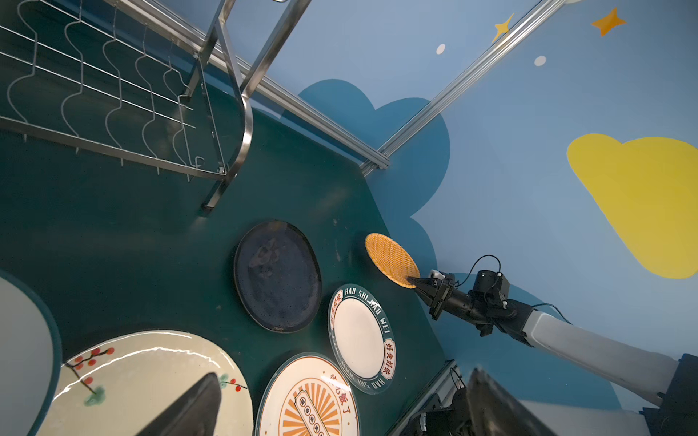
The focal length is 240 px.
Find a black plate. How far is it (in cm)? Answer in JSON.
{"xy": [275, 270], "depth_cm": 40.1}
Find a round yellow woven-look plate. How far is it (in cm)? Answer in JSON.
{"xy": [396, 264], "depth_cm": 67.3}
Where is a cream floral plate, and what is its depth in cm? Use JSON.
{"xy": [122, 380], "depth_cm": 22.1}
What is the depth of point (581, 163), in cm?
63.0
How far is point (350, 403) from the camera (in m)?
0.390
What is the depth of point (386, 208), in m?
0.964
